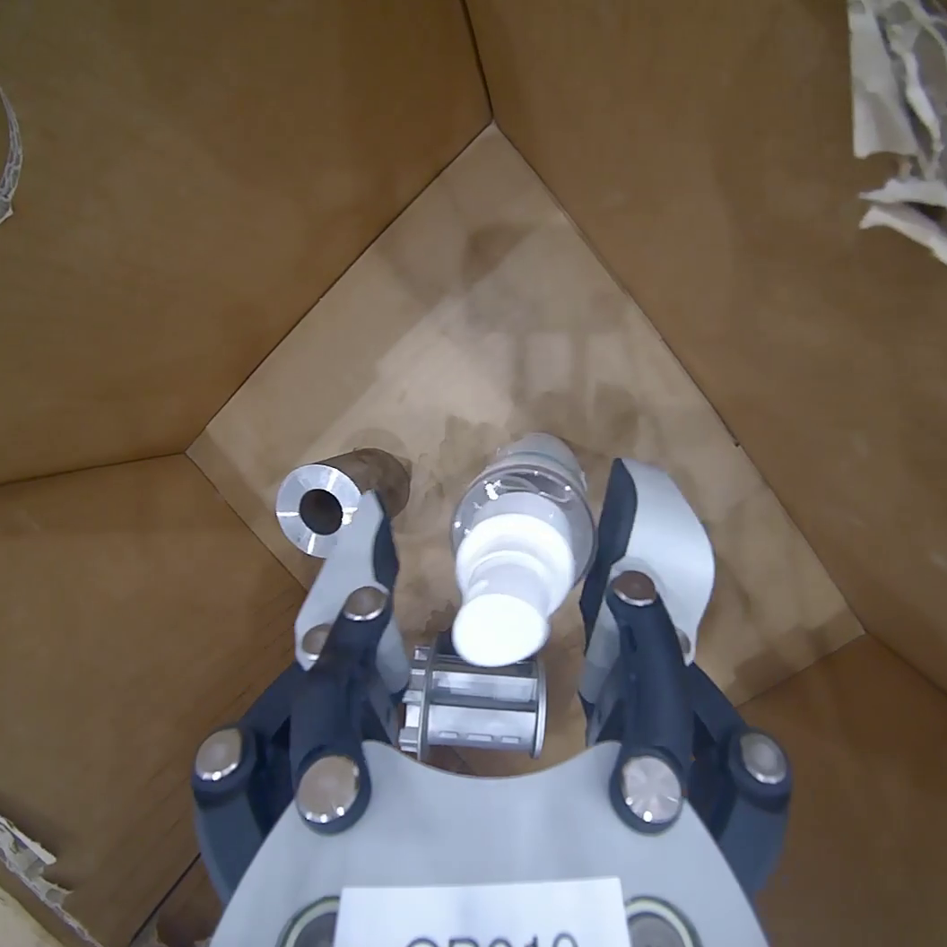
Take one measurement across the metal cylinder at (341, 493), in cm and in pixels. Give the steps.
True size ≈ 5.7 cm
Endpoints: (283, 529), (398, 460)
Size in pixels = sqrt((398 - 283)^2 + (529 - 460)^2) = 134 px
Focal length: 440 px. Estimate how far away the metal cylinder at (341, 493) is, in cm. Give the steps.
Depth = focal length * true size / size in pixels = 440 * 5.7 / 134 = 18.7 cm
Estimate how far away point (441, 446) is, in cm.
20.8
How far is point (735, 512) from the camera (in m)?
0.200
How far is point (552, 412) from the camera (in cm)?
19.9
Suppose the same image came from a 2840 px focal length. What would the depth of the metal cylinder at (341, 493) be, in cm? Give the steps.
Depth = focal length * true size / size in pixels = 2840 * 5.7 / 134 = 120.8 cm
